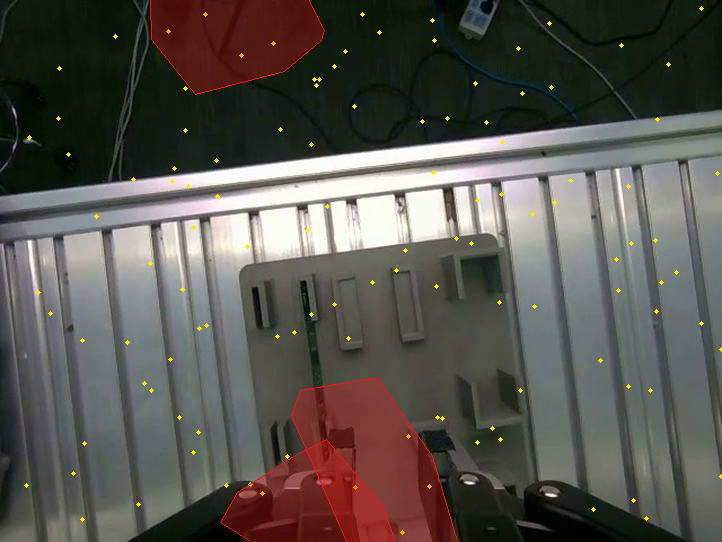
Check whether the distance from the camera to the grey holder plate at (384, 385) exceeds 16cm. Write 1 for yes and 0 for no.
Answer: 1
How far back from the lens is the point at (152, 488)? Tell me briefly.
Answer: About 35.5cm from the camera.
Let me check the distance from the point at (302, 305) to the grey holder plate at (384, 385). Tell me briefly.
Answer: About 9.2cm, straight-line.
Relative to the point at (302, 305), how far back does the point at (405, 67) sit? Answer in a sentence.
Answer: The point at (405, 67) is 88.4cm farther back.
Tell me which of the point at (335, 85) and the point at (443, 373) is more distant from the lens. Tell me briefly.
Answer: Farther: the point at (335, 85)
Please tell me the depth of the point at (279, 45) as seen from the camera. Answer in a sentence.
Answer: It's about 120.5cm away.
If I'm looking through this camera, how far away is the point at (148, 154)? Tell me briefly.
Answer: 119.4cm, roughly.
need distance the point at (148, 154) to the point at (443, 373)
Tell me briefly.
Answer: About 113.2cm.
